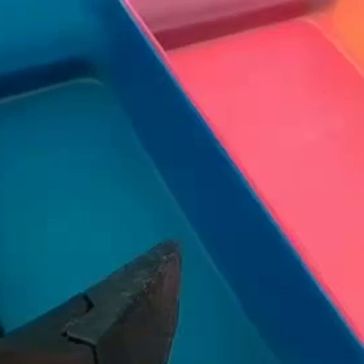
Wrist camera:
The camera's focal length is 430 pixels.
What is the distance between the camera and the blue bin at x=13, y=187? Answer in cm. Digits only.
24.1
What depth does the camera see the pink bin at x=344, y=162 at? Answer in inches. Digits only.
10.8
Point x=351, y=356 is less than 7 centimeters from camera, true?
no
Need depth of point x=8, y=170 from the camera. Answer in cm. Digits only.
24.6
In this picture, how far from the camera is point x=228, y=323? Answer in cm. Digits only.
21.2
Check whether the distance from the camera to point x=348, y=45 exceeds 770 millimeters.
no
